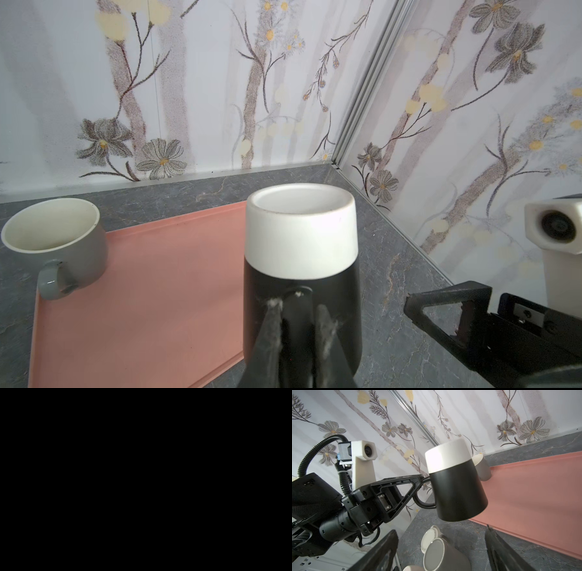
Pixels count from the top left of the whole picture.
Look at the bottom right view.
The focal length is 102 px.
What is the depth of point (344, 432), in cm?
59.5
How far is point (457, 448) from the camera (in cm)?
13.8
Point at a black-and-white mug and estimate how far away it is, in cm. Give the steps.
Position in the image: (455, 483)
Opposite edges: (431, 448), (458, 520)
Apparent size = sqrt((458 - 431)**2 + (520 - 448)**2) = 77 px
True size ~ 10.0 cm
Depth = focal length * true size / apparent size = 102 * 10.0 / 77 = 13.2 cm
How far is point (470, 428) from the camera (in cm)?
61.4
